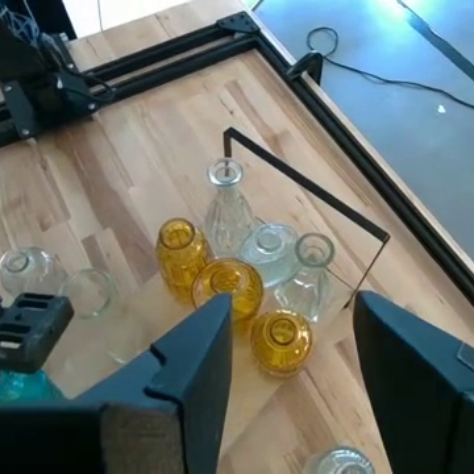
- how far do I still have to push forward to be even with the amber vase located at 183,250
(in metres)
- about 0.298 metres
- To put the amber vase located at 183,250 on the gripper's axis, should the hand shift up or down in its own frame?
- down
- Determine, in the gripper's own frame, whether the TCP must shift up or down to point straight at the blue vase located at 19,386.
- down
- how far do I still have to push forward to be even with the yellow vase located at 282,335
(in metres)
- about 0.241 metres
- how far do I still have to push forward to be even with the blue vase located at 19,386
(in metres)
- about 0.187 metres
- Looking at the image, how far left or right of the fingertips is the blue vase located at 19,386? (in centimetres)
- left by 20.5 centimetres
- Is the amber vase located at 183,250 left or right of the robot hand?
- left
